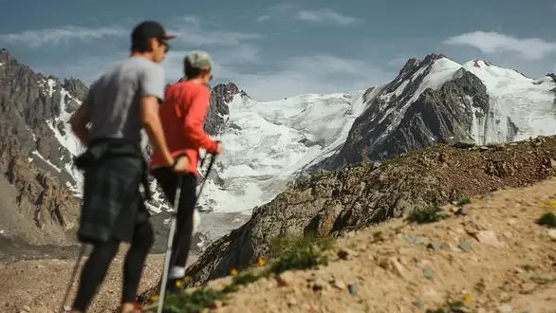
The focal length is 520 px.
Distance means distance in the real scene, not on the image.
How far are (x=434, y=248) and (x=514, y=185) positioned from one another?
1293cm

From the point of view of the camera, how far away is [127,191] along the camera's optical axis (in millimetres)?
5511

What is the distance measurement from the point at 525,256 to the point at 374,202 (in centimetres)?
1175

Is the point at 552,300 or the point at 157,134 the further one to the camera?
the point at 552,300

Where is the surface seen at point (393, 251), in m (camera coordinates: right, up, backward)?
(1.87, -1.55, -8.45)

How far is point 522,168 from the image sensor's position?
20.9 meters

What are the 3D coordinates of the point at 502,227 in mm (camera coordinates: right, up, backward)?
(4202, -1324, -9682)

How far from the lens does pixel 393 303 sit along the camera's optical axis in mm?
7341

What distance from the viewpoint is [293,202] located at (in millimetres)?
23108

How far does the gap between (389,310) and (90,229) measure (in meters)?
4.13

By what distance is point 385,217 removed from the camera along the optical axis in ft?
63.7

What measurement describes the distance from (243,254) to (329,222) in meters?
3.82

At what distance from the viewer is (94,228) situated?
17.4ft

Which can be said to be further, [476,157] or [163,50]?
[476,157]

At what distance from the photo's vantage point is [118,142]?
5549mm

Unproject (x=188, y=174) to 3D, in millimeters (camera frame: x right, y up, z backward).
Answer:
(-1078, -222, -6341)

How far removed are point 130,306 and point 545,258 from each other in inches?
274

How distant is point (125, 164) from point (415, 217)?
648 centimetres

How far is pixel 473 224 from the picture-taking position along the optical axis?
378 inches

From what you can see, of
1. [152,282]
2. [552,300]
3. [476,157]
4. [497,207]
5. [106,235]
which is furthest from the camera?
[152,282]

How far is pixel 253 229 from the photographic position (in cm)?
2220

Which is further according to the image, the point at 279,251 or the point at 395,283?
the point at 279,251

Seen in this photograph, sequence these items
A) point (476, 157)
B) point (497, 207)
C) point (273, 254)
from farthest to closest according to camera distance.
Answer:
point (476, 157) > point (273, 254) > point (497, 207)
